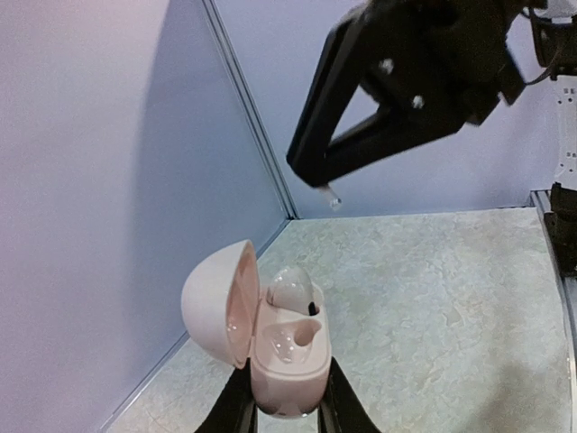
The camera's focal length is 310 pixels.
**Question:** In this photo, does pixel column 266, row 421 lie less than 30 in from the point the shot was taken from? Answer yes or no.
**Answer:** Yes.

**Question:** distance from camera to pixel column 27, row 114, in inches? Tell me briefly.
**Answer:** The estimated depth of pixel column 27, row 114 from the camera is 15.5 in.

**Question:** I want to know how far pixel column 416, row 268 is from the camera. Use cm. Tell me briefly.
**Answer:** Looking through the camera, pixel column 416, row 268 is about 56.8 cm away.

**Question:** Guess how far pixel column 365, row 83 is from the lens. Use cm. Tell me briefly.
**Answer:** Relative to the camera, pixel column 365, row 83 sits at a depth of 12.3 cm.

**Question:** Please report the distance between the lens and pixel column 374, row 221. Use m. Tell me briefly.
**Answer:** The estimated depth of pixel column 374, row 221 from the camera is 0.780 m.

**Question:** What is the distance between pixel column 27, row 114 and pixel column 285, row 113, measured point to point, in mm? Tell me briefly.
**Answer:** Pixel column 27, row 114 and pixel column 285, row 113 are 656 mm apart.

